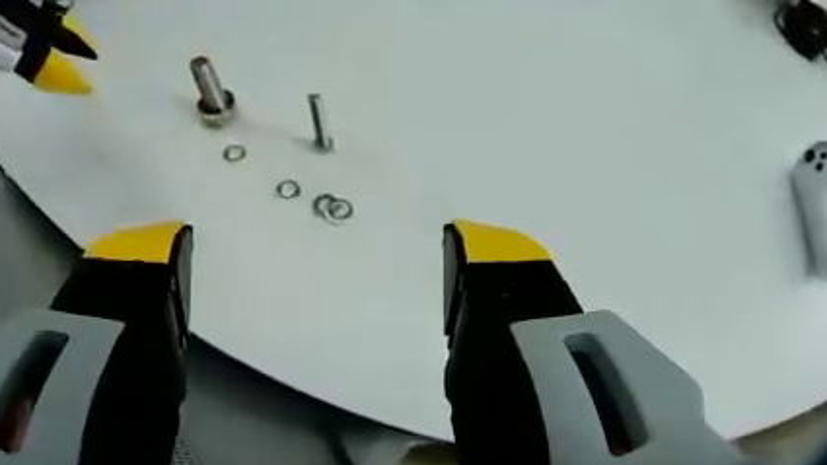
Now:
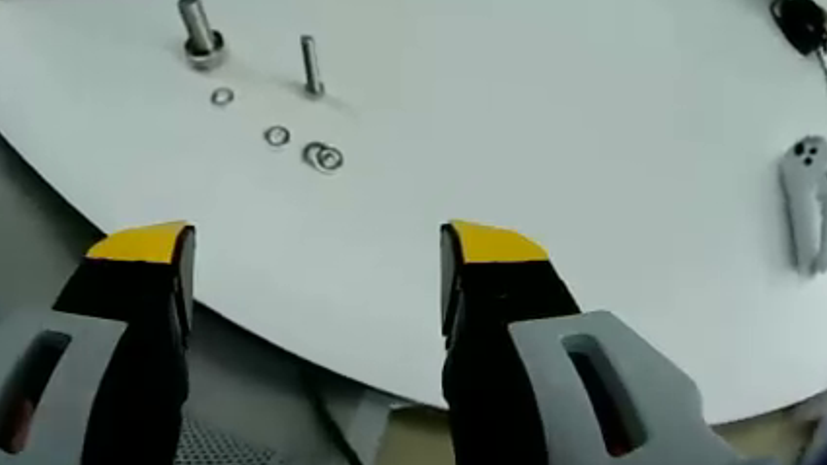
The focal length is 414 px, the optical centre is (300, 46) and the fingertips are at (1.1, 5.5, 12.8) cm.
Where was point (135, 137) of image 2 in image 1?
[150, 192]
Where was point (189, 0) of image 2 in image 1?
[200, 62]
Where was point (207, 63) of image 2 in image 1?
[219, 121]
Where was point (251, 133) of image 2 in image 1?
[263, 187]
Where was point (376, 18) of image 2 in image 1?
[382, 71]
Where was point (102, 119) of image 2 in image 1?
[117, 175]
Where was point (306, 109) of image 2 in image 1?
[316, 163]
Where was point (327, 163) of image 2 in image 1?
[338, 213]
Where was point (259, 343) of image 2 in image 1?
[275, 387]
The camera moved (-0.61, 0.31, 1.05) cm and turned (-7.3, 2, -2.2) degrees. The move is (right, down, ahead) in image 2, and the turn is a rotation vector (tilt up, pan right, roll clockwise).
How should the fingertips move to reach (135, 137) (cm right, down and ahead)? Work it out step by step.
Same point in image 1: (150, 192)
Lens distortion: too large to triangulate
Depth by eye ≈ 30.8 cm
Right of the camera ≈ -13.3 cm
Down from the camera ≈ 7.3 cm
Offset = (right, down, depth) - fingertips = (-13.3, 7.3, 30.8) - (1.1, 5.5, 12.8) = (-14.4, 1.8, 18.0) cm
Would closing now pinch that exact spot? no
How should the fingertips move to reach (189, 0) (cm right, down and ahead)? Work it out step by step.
Same point in image 1: (200, 62)
Lens distortion: small
Without the rotation = (200, 62) rotated by (7.3, -2, 2.2) degrees = (185, 5)
Shift in y = 5 - 0 = 5 px, too small to triangulate
Depth by eye ≈ 31.3 cm
Right of the camera ≈ -8.7 cm
Down from the camera ≈ -3.6 cm
Offset = (right, down, depth) - fingertips = (-8.7, -3.6, 31.3) - (1.1, 5.5, 12.8) = (-9.8, -9.1, 18.5) cm
Would closing now pinch that exact spot? no
